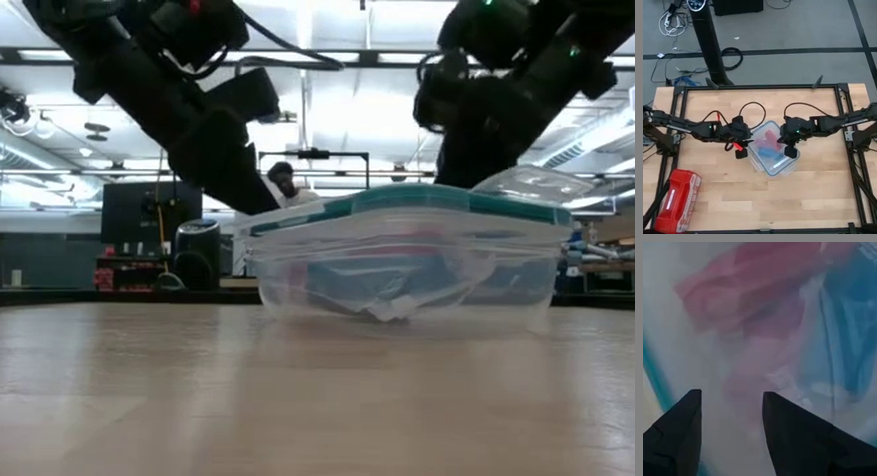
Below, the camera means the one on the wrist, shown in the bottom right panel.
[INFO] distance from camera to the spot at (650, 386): 21 cm
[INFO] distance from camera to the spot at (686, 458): 7 cm
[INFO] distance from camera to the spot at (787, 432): 8 cm
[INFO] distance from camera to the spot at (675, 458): 6 cm
